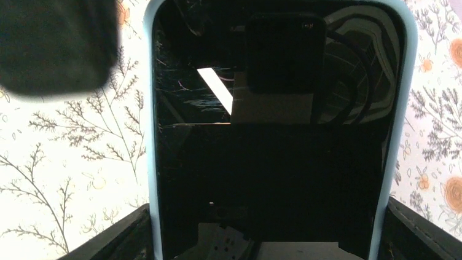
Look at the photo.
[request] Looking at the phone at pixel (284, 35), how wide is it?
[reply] I'd put it at 2.1 centimeters.
